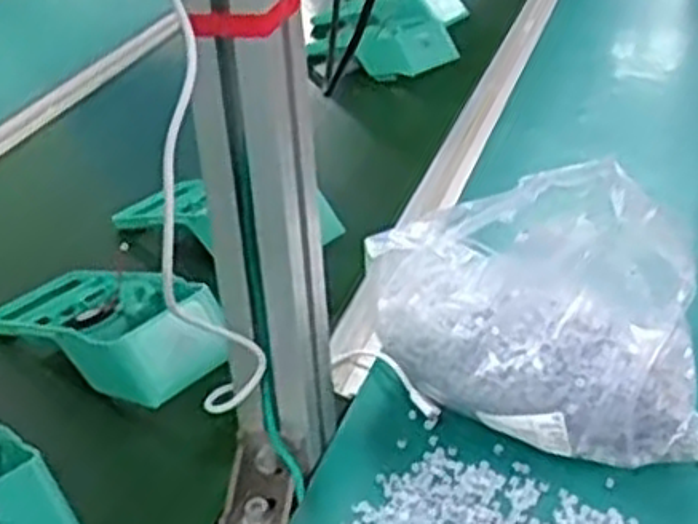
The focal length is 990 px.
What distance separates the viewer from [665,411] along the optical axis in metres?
0.54

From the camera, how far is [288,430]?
52.8cm

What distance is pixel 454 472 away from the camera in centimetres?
54.3

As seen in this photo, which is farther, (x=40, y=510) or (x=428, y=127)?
(x=428, y=127)

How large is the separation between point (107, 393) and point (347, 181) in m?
0.49

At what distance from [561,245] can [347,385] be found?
0.600 feet

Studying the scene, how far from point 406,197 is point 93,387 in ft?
1.62

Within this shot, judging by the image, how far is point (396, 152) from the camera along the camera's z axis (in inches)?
39.80

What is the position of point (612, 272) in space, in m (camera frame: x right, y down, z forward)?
(0.145, 0.006, 0.542)

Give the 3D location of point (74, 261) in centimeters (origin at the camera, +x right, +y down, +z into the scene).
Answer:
(-20.1, -0.1, 73.4)

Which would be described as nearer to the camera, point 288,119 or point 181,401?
point 288,119

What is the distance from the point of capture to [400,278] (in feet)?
1.80

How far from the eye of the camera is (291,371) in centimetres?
50.6

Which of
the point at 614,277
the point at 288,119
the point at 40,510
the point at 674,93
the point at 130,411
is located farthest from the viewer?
the point at 674,93

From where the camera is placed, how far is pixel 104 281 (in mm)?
702

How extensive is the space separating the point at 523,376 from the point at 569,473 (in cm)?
5.8

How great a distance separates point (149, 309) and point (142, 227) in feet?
0.45

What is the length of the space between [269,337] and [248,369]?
1.34 inches

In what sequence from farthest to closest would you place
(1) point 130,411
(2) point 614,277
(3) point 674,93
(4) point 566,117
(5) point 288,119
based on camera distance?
(3) point 674,93 > (4) point 566,117 > (1) point 130,411 > (2) point 614,277 > (5) point 288,119

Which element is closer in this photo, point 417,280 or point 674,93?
point 417,280

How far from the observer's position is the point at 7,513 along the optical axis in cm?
48.5

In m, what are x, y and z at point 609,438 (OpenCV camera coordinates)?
(0.143, 0.097, 0.544)

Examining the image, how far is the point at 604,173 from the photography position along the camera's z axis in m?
0.53
